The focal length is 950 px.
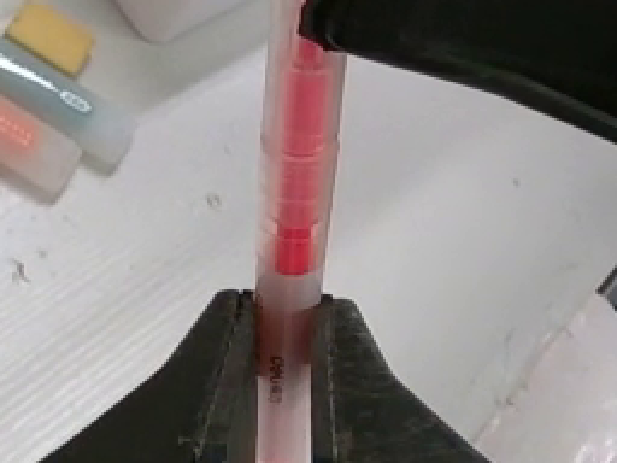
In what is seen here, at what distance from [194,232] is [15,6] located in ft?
0.40

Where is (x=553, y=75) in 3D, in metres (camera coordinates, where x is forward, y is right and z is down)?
(0.124, 0.032, -0.021)

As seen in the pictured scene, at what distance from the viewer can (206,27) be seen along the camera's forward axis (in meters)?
0.44

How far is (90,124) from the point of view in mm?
386

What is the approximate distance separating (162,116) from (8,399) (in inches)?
5.41

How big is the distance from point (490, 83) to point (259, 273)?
0.04 meters

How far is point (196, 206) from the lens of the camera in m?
0.41

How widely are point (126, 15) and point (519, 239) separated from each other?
22.9 cm

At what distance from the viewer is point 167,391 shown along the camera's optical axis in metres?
0.10

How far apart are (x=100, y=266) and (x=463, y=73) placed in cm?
28.5

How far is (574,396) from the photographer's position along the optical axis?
47.5 centimetres

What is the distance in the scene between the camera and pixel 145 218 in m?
0.40

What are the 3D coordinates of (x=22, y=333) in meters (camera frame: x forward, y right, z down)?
(0.357, -0.107, 0.038)

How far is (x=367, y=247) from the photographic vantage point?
1.462 feet

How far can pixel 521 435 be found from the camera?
45.1cm

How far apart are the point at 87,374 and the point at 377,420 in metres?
0.29

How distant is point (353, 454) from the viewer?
0.08 metres

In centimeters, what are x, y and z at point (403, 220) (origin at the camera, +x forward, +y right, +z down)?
(46.1, 4.7, -0.5)
